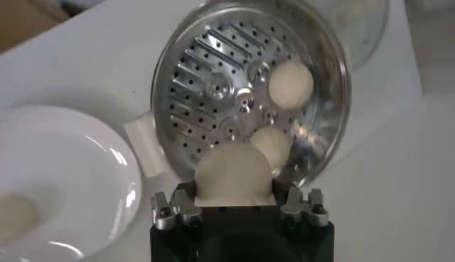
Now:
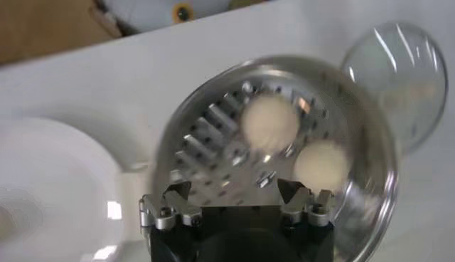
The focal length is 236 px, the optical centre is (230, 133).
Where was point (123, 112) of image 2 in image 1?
[104, 83]
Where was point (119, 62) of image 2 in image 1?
[85, 36]
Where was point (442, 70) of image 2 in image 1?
out of view
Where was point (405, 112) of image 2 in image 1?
[356, 26]
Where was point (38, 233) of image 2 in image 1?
[63, 209]
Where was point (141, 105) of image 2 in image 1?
[119, 74]
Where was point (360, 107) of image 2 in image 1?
[310, 23]
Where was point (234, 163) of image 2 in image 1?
[218, 98]
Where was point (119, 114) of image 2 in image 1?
[101, 86]
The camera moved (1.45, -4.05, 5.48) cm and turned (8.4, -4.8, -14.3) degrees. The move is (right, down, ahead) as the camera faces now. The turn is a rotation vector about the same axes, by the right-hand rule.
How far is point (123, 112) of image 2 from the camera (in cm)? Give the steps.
Same point in image 1: (104, 83)
Lens distortion: small
Without the rotation = (104, 83) rotated by (-8.4, 4.8, 14.3) degrees = (142, 94)
Shift in x = 142 − 123 = 19 px
Pixels from centre = 142 − 230 = -88 px
Depth = (focal length × move right − pixels from centre × move ahead) ÷ shift = (236 × 1.45 − (-88) × 5.48) ÷ 19 = (342.2 − (-482.24)) ÷ 19 = 824.44 ÷ 19 = 43.4 cm
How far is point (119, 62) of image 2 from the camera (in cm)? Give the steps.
Same point in image 1: (85, 36)
Lens distortion: small
Without the rotation = (85, 36) rotated by (-8.4, 4.8, 14.3) degrees = (139, 50)
Shift in x = 139 − 119 = 20 px
Pixels from centre = 139 − 230 = -91 px
Depth = (focal length × move right − pixels from centre × move ahead) ÷ shift = (236 × 1.45 − (-91) × 5.48) ÷ 20 = (342.2 − (-498.68)) ÷ 20 = 840.88 ÷ 20 = 42.0 cm
